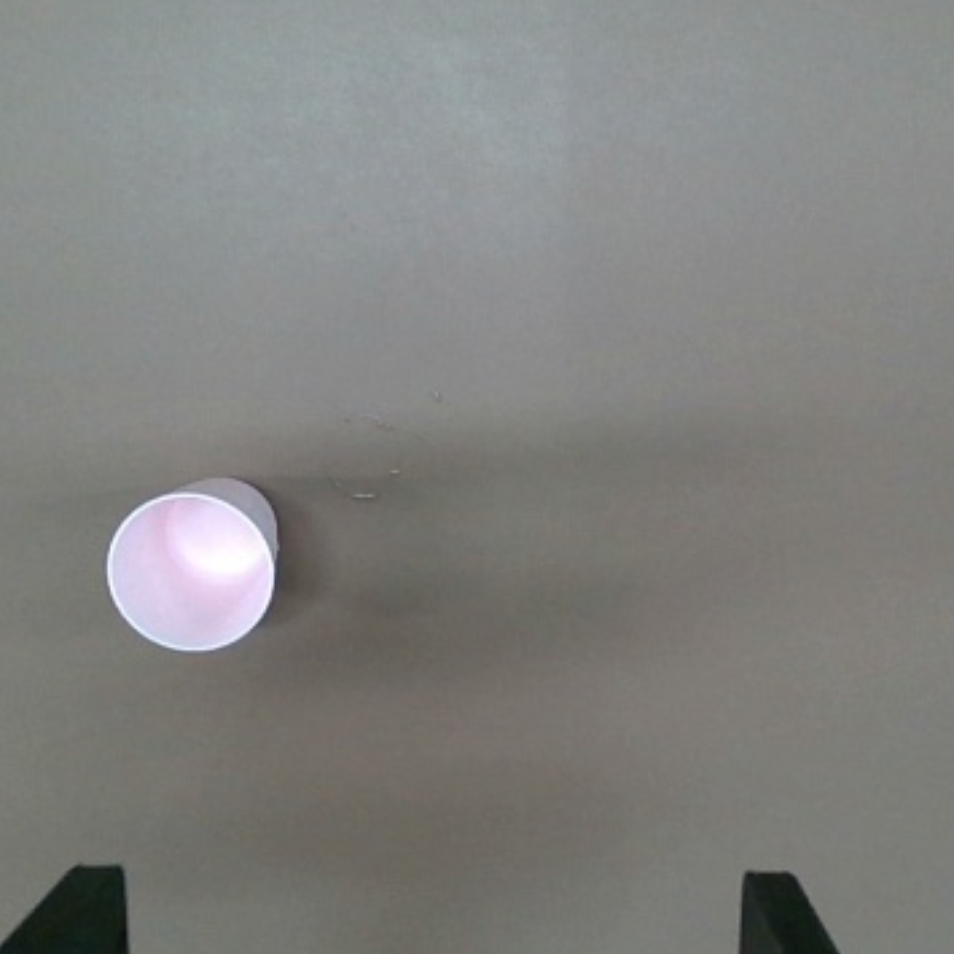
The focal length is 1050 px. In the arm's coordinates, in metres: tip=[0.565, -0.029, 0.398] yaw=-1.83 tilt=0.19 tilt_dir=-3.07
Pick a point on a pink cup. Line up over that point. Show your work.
Pink cup: at (194, 554)
Spot straight below the gripper: (437, 419)
Error right in the picture: about -0.131 m
Error up in the picture: about -0.067 m
Picture right, in the arm's axes = (cos(yaw), sin(yaw)) = (cos(-1.83), sin(-1.83)) = (-0.256, -0.967)
Picture up, in the arm's axes = (-sin(yaw), cos(yaw)) = (0.967, -0.256)
Move = error right * picture right + error up * picture up = -0.131 * (-0.256, -0.967) + (-0.067) * (0.967, -0.256) = (-0.031, 0.144) m
New position = tip + move = (0.565, -0.029) + (-0.031, 0.144) = (0.534, 0.115) m
Length of the move = sqrt((-0.031)^2 + 0.144^2) = 0.147 m
Lined up before the move (within 0.02 m)? 0.147 >= 0.02, so no
